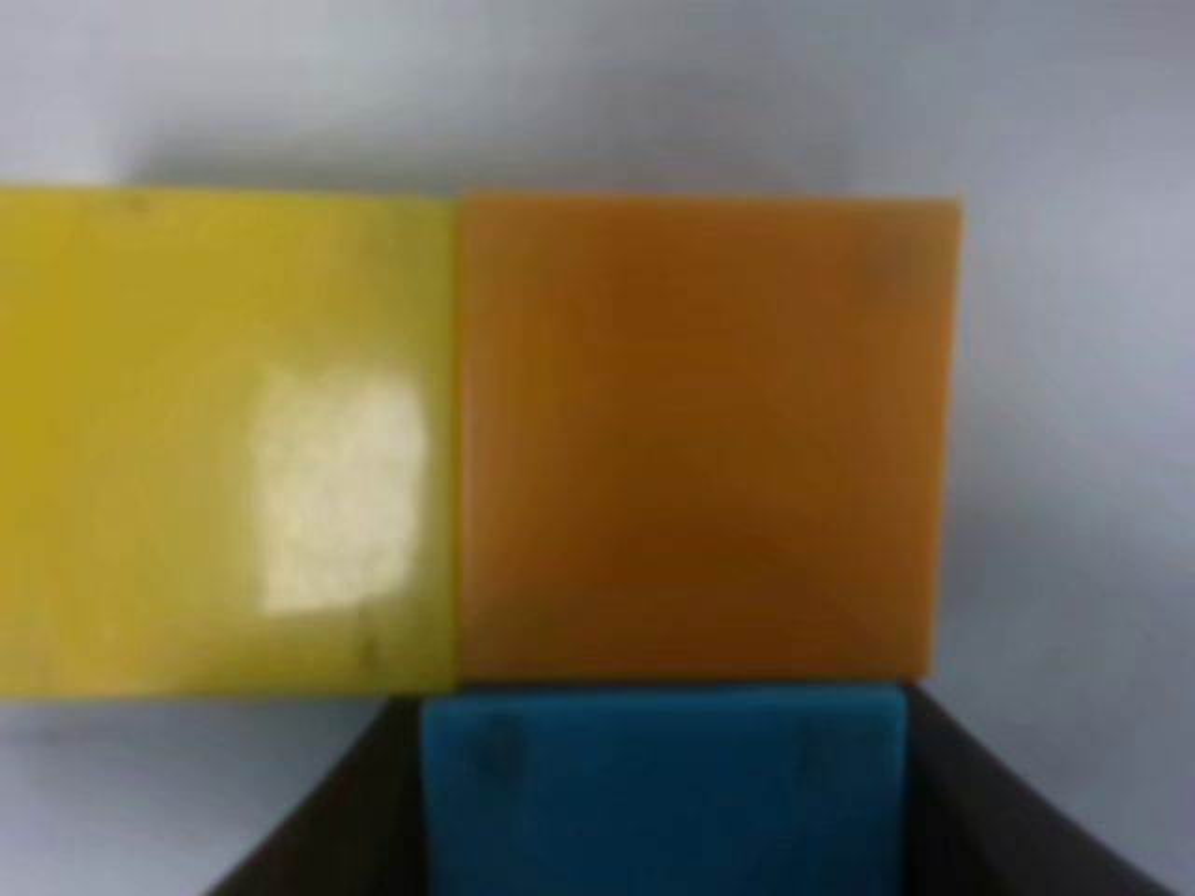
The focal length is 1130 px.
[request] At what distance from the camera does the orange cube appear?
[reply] It's roughly 9.2 cm from the lens.
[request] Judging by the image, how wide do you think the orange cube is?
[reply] Roughly 4.0 cm.
